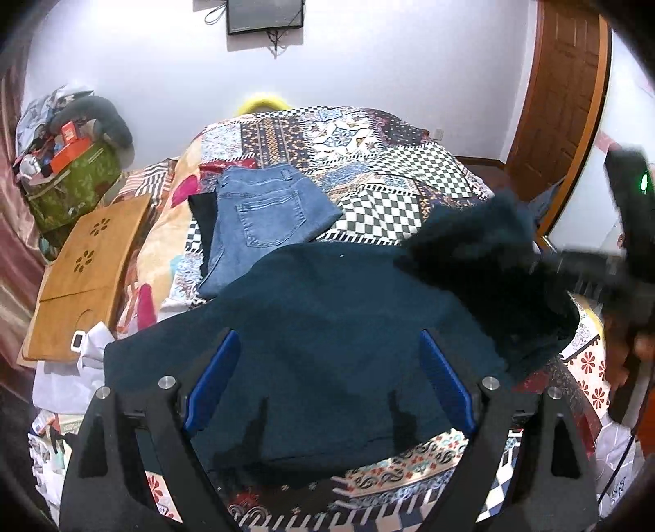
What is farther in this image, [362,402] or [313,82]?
[313,82]

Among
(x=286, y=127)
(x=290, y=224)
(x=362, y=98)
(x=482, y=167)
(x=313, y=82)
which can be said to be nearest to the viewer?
(x=290, y=224)

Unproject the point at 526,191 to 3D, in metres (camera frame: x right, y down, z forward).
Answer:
(1.746, -0.640, 1.650)

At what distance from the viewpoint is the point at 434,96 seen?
1.379 m

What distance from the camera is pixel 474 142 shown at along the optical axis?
1732 millimetres

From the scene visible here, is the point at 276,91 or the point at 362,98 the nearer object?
the point at 276,91

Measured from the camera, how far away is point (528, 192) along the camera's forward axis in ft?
5.353

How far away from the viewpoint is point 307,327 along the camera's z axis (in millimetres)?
221

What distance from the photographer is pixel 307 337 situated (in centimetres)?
21.4

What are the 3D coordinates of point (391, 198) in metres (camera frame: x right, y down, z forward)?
(0.108, -0.113, 0.414)

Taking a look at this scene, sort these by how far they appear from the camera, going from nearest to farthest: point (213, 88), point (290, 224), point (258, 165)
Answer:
1. point (290, 224)
2. point (258, 165)
3. point (213, 88)

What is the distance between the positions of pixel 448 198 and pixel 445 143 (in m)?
1.597

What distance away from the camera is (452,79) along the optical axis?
1275mm

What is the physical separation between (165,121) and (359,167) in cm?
135.4

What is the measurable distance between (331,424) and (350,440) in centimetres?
1.9

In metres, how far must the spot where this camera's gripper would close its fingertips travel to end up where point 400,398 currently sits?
0.094

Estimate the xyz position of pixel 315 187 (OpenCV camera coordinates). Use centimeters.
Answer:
(-2.4, -14.2, 45.1)

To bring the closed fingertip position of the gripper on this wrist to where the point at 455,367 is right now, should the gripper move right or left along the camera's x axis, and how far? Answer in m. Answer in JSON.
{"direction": "right", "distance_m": 0.047}

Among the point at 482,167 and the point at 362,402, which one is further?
the point at 482,167

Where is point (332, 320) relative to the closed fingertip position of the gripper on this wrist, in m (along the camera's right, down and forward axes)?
(0.004, 0.016, 0.094)

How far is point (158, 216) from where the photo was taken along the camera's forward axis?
25.21 inches

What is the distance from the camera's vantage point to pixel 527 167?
5.165 ft

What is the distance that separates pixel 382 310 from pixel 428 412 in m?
0.104

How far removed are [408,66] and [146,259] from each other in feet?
5.657

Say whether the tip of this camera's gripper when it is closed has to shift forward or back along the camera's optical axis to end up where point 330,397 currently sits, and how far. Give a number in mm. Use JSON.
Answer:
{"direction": "forward", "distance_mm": 43}

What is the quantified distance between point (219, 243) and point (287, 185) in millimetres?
187

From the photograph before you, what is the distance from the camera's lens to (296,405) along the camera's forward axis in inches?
6.80
